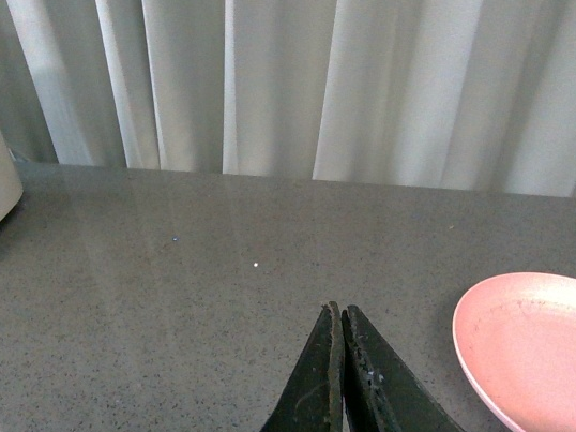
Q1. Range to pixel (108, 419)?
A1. 34.1 centimeters.

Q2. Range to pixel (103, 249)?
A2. 55.3 centimeters.

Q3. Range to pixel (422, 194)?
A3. 68.2 centimeters.

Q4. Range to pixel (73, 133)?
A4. 73.6 centimeters.

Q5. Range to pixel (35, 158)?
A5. 80.2 centimeters.

